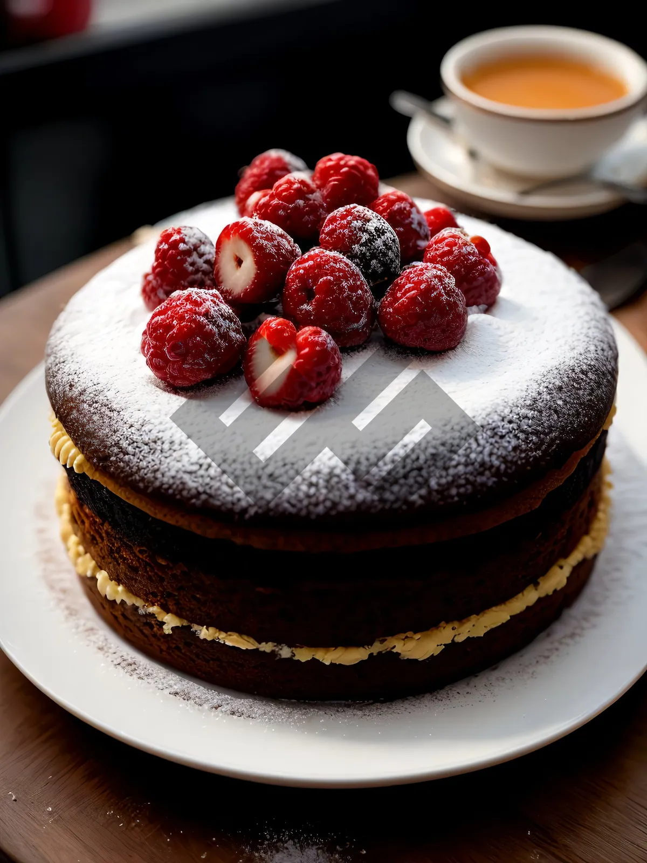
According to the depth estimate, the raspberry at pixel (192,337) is 40.0 cm from the camera.
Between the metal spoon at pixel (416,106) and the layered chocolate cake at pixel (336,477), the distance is 32.6 cm.
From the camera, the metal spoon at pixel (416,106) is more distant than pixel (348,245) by 24.3 cm.
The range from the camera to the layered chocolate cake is 38.8 cm.
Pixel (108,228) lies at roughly 80.2 cm from the camera.
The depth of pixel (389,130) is 88.4 cm.
